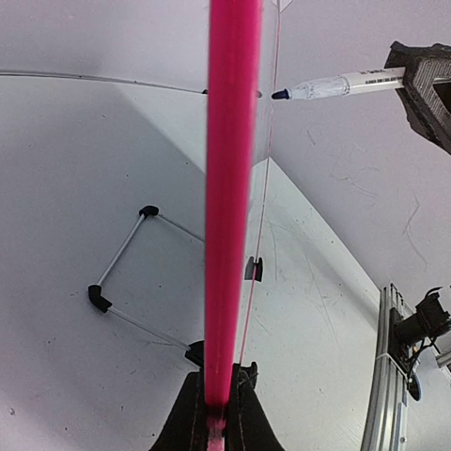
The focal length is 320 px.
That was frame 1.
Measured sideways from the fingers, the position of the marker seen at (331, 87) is 0.048 m to the right.
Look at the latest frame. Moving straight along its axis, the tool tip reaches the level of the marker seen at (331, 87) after 0.076 m.
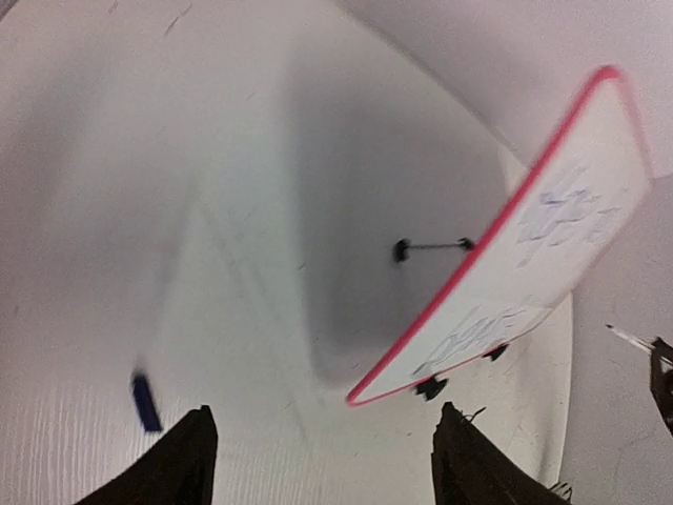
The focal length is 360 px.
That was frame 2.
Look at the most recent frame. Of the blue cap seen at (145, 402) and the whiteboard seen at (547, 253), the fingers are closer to the blue cap.
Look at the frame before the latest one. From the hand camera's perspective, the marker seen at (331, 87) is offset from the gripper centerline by 0.085 m up.
